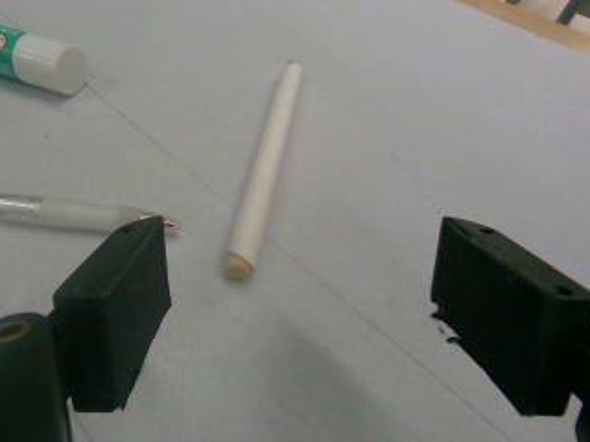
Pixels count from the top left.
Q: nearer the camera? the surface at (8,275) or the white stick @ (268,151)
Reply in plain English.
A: The surface at (8,275) is nearer the lens.
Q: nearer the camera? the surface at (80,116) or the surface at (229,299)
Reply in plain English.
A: The surface at (229,299) is nearer the lens.
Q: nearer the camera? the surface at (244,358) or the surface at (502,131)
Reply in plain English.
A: The surface at (244,358) is nearer the lens.
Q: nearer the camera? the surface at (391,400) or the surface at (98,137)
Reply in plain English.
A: The surface at (391,400) is nearer the lens.
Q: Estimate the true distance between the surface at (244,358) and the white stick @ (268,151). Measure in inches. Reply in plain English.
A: About 3.8 in apart.
